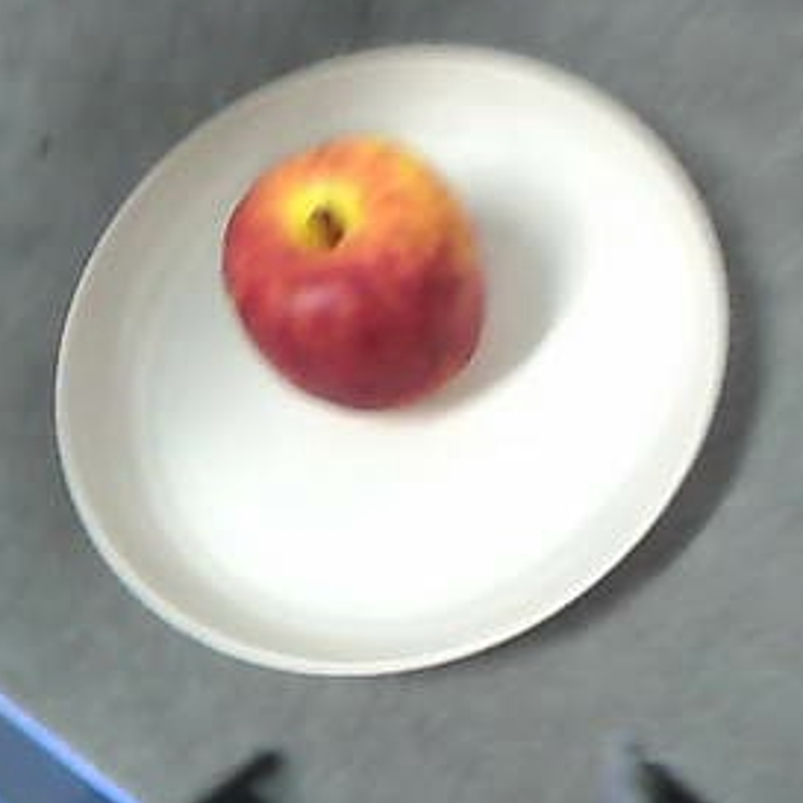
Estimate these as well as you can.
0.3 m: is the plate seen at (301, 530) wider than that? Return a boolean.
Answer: False
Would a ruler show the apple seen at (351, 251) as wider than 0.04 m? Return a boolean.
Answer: True
